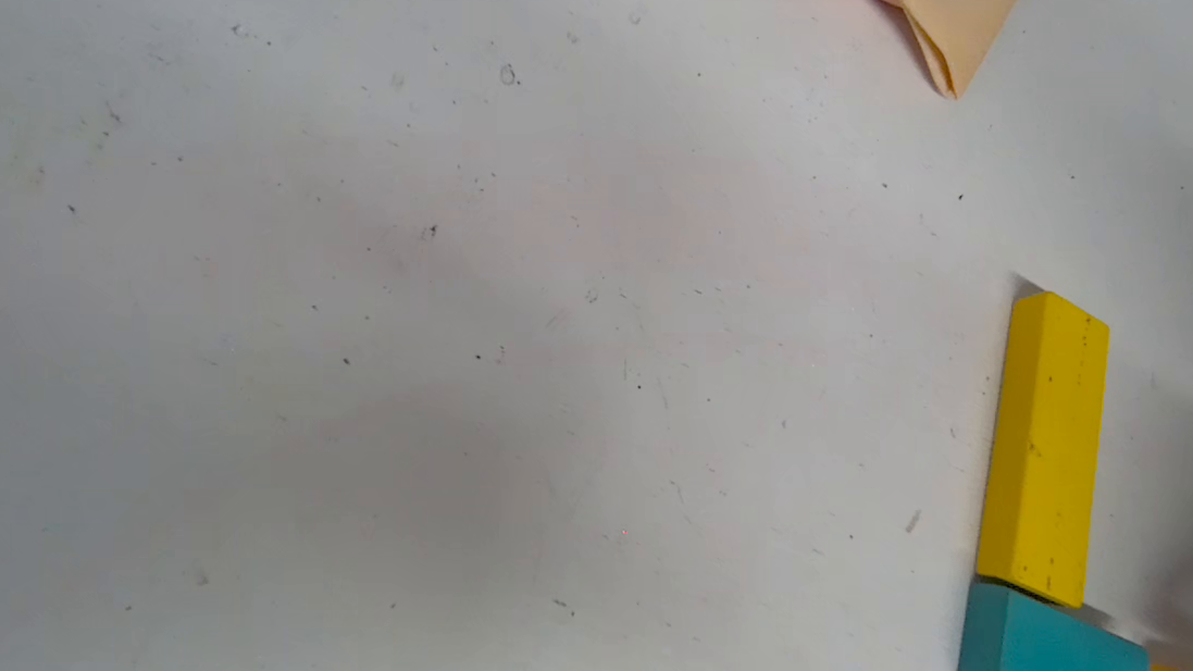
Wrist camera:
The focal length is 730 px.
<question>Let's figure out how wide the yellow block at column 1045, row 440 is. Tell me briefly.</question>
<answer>I'd put it at 0.034 m.</answer>
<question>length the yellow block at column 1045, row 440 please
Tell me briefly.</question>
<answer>It measures roughly 0.090 m.</answer>
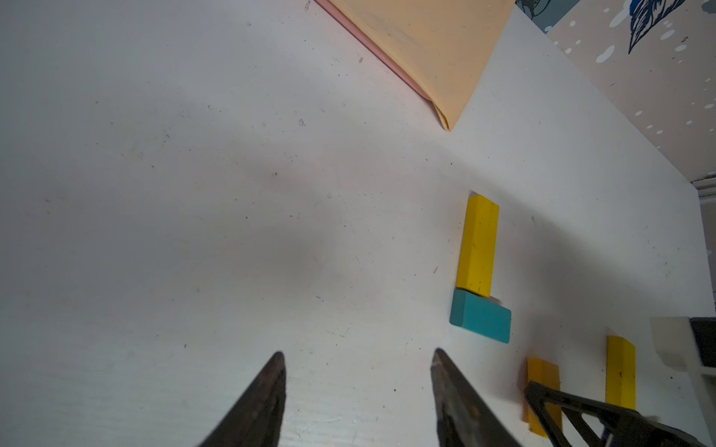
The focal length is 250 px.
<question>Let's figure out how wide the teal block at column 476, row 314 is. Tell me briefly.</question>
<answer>I'd put it at 0.029 m.</answer>
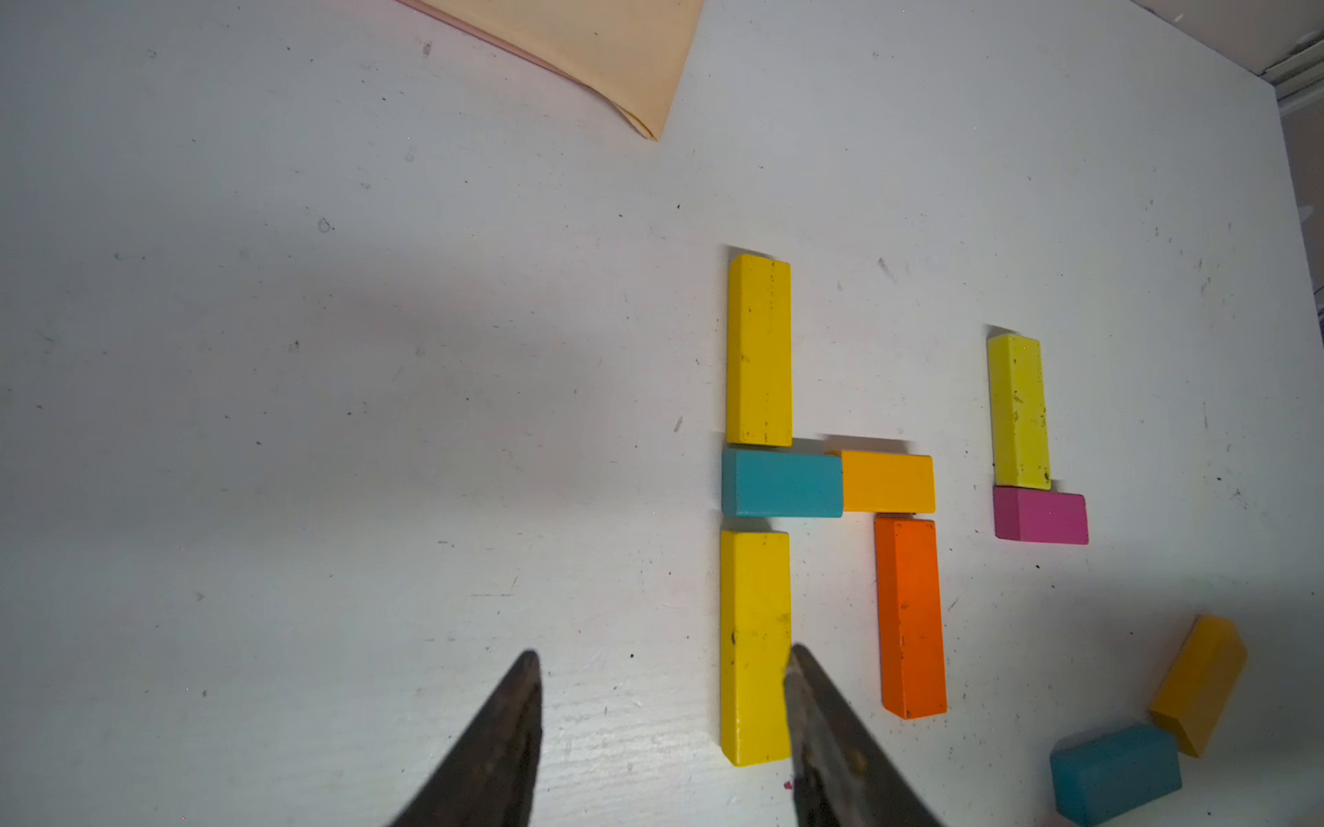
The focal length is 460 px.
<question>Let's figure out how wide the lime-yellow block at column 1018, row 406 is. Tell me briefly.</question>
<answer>I'd put it at 0.032 m.</answer>
